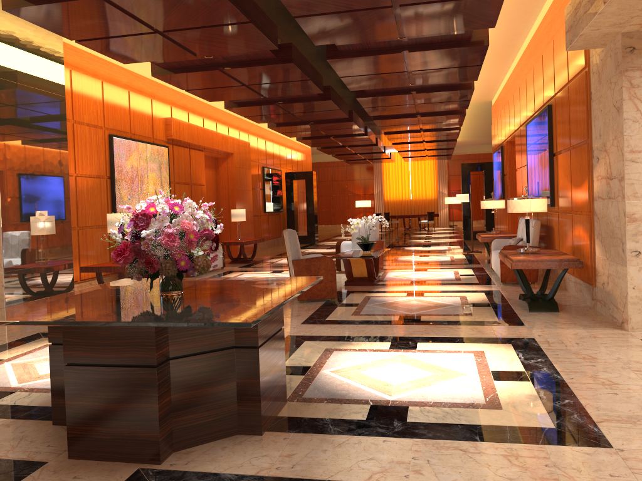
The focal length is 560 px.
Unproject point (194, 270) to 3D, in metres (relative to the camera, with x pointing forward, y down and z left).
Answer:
(3.32, 0.31, 0.75)

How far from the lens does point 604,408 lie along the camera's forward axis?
10.8 ft

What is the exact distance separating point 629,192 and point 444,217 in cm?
2455

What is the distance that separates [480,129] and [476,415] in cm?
2093

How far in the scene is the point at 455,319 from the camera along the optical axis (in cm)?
594

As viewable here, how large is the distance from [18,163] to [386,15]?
493 cm

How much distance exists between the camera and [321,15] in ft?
19.4

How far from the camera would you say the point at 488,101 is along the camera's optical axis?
16.4 meters

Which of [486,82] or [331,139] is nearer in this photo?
[486,82]

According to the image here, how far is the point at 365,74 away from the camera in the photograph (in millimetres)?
8587

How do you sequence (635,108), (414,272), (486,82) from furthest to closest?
(486,82) → (414,272) → (635,108)

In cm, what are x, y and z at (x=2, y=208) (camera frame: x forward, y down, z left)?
(682, -12, 390)

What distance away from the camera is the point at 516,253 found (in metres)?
6.63

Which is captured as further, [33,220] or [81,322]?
[33,220]

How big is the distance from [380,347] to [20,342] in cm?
361

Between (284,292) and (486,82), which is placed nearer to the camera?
(284,292)

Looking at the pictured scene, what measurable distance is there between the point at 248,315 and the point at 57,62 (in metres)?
6.81

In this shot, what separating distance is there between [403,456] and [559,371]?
6.02ft

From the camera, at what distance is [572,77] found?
668cm

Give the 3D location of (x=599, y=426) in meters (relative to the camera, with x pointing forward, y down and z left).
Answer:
(3.02, 1.13, -1.51)

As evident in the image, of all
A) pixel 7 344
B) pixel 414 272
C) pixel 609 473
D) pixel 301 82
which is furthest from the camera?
pixel 414 272

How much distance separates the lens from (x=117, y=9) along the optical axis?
5.50 metres

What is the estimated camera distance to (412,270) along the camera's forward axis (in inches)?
407
